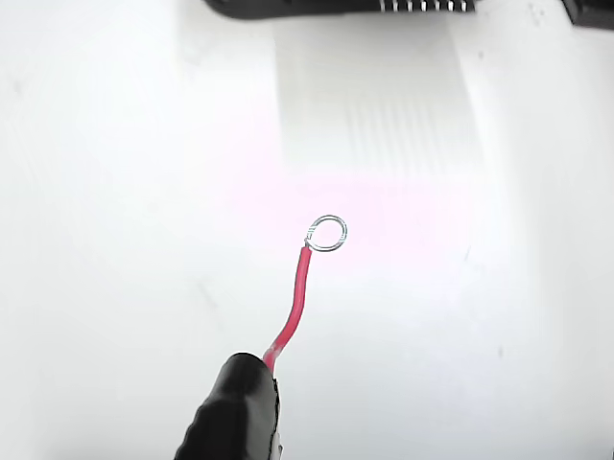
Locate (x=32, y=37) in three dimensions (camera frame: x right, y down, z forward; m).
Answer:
(-0.172, -0.115, 0.336)

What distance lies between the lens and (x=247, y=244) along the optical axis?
0.902 feet

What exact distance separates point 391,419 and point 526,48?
7.87 inches

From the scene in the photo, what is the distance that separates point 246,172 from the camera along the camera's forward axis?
0.951ft

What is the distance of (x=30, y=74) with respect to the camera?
1.060ft

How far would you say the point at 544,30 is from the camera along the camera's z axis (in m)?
0.32

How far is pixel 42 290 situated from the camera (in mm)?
268

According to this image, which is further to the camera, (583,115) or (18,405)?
(583,115)

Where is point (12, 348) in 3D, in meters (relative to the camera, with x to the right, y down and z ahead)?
(-0.137, 0.051, 0.256)

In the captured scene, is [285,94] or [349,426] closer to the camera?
[349,426]

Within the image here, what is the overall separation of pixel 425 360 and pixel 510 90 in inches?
5.55

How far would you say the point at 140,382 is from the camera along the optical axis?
0.25 meters

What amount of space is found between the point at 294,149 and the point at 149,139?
69 millimetres

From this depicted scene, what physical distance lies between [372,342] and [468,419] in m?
0.05

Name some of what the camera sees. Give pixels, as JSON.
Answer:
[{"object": "red wire", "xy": [295, 302]}, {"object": "silver ring terminal", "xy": [327, 233]}]

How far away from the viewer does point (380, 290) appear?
265 millimetres

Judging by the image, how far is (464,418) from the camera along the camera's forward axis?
24.1 cm
